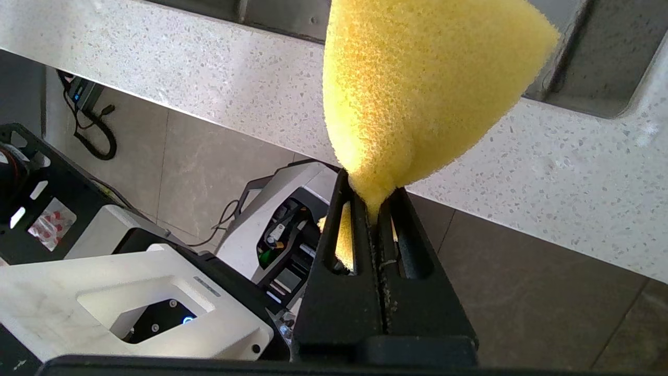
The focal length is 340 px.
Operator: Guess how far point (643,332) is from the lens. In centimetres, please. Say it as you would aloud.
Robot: One hundred four centimetres
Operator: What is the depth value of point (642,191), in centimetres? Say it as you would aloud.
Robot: Twenty-five centimetres
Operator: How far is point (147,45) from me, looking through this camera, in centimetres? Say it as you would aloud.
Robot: Thirty-six centimetres
